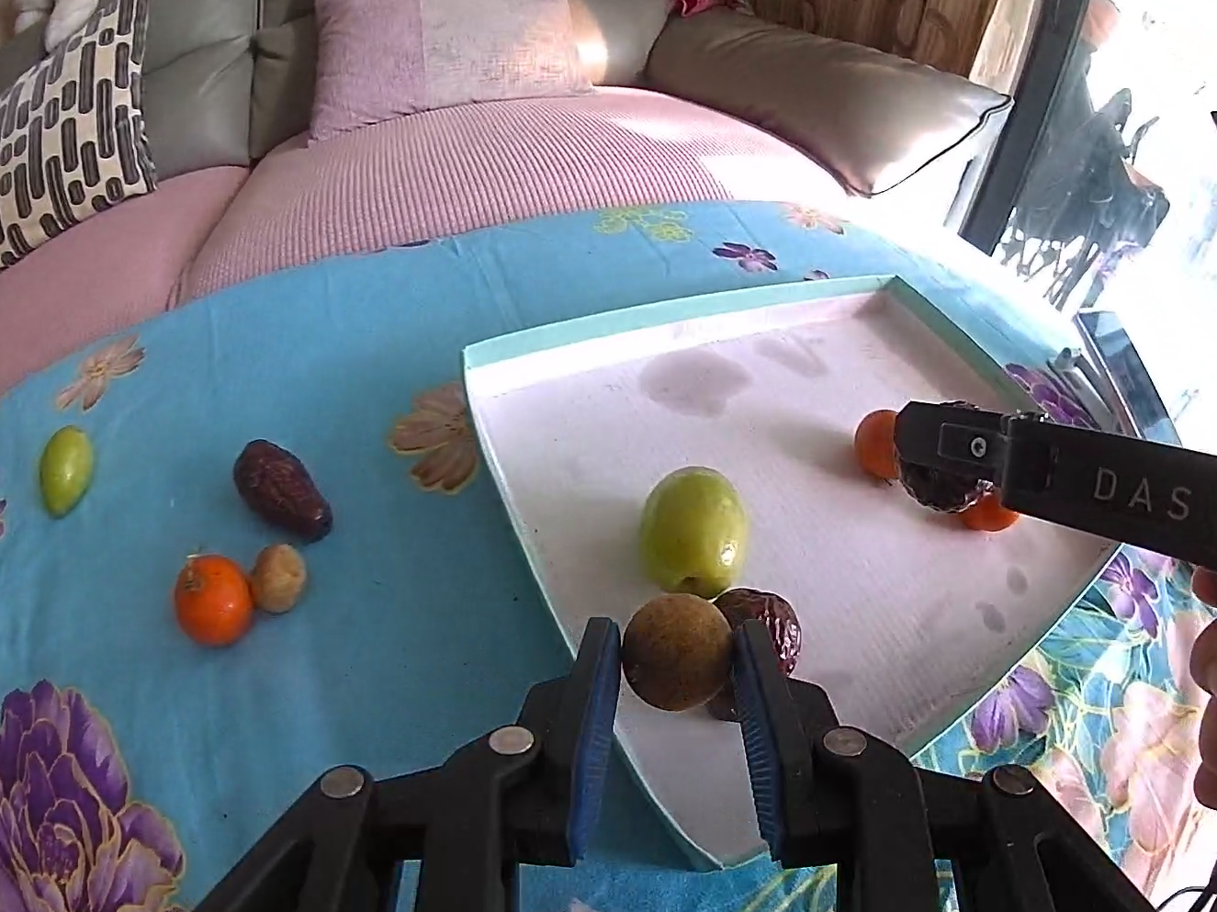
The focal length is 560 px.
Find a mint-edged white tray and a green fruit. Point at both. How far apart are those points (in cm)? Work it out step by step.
Mint-edged white tray: at (918, 611), depth ≈ 22.0 cm
Green fruit: at (693, 524), depth ≈ 18.6 cm
Offset in the image plane ≈ 10.6 cm
Depth offset = 22.0 − 18.6 = 3.4 cm
Total distance = √(offset in the image plane² + depth offset²) = √(10.6² + 3.4²) = 11.1 cm
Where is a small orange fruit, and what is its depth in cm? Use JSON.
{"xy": [213, 594], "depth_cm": 15.4}
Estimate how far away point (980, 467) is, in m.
0.139
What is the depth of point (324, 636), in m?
0.176
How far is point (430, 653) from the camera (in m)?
0.182
